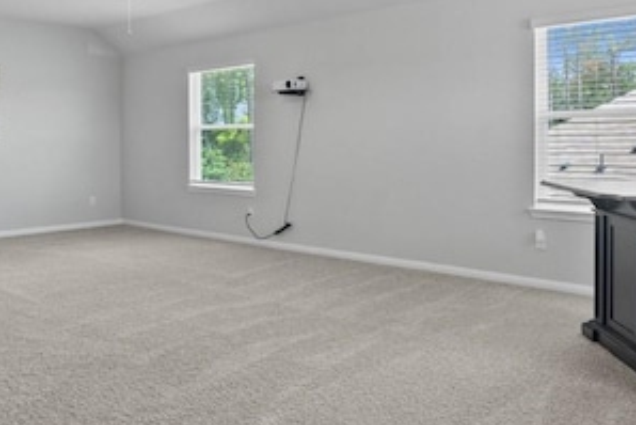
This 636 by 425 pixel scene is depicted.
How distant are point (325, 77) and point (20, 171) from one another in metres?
4.31

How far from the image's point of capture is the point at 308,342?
12.8ft

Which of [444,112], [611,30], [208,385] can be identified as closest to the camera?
[208,385]

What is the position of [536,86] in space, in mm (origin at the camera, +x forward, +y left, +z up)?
(5265, -1766, 1038)

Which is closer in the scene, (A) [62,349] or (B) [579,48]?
(A) [62,349]

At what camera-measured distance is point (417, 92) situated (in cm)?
595

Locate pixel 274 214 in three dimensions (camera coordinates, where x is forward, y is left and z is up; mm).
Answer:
(7327, 509, -3)

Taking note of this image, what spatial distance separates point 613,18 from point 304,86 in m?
3.03

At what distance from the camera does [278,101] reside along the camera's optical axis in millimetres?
7154

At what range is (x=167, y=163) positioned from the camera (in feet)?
28.0

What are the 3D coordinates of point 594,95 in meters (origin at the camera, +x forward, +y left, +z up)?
(5.04, -2.13, 0.92)

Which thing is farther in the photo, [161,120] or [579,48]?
[161,120]

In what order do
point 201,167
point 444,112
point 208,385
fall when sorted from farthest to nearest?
point 201,167 > point 444,112 > point 208,385

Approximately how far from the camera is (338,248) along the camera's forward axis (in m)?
6.72

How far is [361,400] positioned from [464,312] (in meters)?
1.75

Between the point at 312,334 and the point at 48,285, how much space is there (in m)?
2.56

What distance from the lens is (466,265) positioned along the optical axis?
228 inches

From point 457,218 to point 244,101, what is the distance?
10.2 feet

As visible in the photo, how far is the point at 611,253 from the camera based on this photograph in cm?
399

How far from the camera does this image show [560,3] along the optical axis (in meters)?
5.07

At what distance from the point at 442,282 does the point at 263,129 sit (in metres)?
2.90

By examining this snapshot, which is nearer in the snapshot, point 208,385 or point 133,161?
point 208,385

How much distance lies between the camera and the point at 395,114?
6.11 metres
